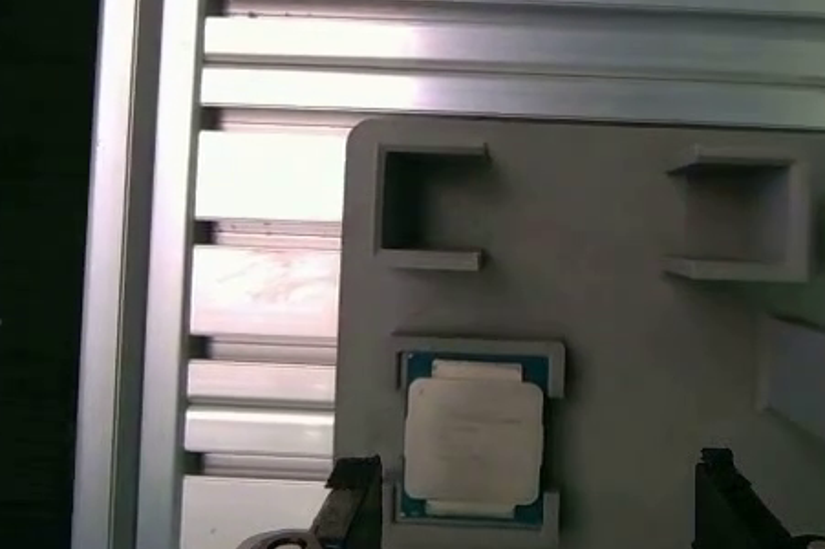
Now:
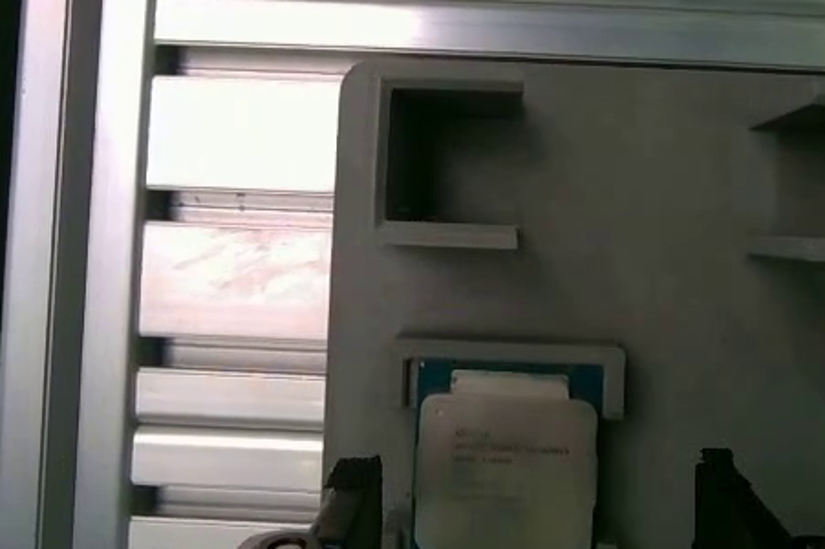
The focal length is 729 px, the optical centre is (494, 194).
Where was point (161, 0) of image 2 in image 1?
[206, 71]
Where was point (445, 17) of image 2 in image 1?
[432, 84]
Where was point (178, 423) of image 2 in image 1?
[220, 403]
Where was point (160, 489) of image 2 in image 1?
[205, 455]
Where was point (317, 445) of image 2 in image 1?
[329, 420]
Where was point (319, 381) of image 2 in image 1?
[330, 370]
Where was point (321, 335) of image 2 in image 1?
[332, 334]
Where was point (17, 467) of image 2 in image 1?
[95, 438]
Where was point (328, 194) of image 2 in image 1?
[338, 224]
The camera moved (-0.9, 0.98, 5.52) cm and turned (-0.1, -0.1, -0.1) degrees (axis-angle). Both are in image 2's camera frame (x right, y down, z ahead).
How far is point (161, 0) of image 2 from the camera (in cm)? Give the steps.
Match in image 1: (206, 71)
Lens distortion: small
Corrected for the turn = (206, 71) rotated by (0.1, 0.1, 0.1) degrees = (208, 69)
Parallax in y = 69 - 0 = 69 px
Pixels from centre = 69 - 194 = -125 px
Depth = (focal length * move down - pixels from centre * move ahead) / parallax = (729 * 0.98 - (-125) * 5.52) / 69 = (714.42 - (-690)) / 69 = 1404.42 / 69 = 20.4 cm
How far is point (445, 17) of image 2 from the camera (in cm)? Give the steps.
Match in image 1: (432, 84)
Lens distortion: small
Corrected for the turn = (432, 84) rotated by (0.1, 0.1, 0.1) degrees = (433, 83)
Parallax in y = 83 - 17 = 66 px
Pixels from centre = 83 - 194 = -111 px
Depth = (focal length * move down - pixels from centre * move ahead) / parallax = (729 * 0.98 - (-111) * 5.52) / 66 = (714.42 - (-612.72)) / 66 = 1327.14 / 66 = 20.1 cm
